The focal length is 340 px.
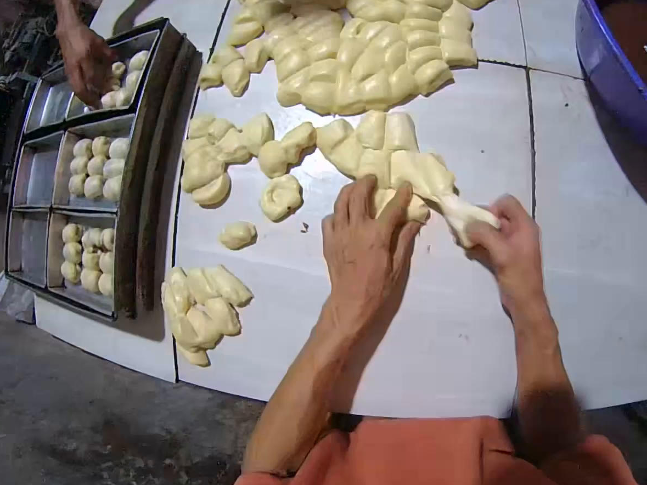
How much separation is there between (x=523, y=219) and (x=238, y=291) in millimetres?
357

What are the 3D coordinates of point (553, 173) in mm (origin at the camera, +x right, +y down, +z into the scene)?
(293, -93, 355)

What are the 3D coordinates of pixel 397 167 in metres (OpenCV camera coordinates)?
(0.088, -0.091, 0.393)

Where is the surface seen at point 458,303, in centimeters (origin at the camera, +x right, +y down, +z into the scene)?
(16.0, 7.4, 37.6)

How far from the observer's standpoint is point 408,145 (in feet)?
1.290

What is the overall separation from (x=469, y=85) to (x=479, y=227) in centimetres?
21.1

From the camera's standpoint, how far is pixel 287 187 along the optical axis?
1.400 ft

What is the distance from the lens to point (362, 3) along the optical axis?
0.403 meters

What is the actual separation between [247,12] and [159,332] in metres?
0.526

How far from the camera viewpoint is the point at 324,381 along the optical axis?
13.47 inches

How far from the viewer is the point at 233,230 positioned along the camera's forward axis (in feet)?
1.424

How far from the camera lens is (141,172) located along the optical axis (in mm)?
434

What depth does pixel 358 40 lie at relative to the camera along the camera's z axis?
40.2 centimetres

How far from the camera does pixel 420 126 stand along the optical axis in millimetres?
402

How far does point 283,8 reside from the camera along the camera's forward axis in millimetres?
443
